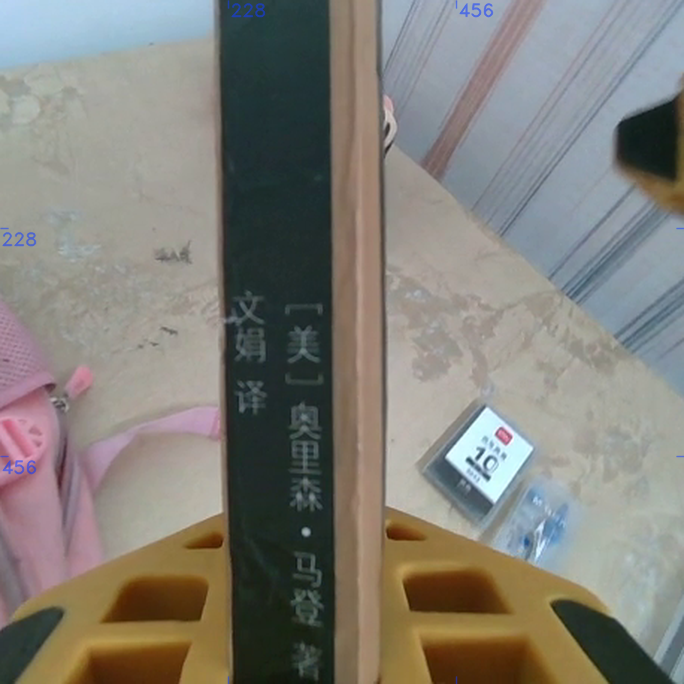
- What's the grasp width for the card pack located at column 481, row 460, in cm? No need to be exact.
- 6 centimetres
